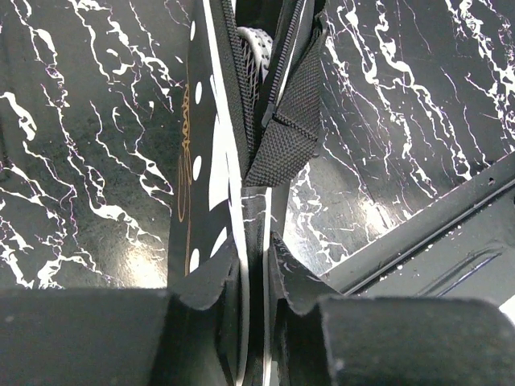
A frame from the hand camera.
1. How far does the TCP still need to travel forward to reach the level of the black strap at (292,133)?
1 in along the approach axis.
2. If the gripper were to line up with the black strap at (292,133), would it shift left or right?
It's right for the black strap at (292,133).
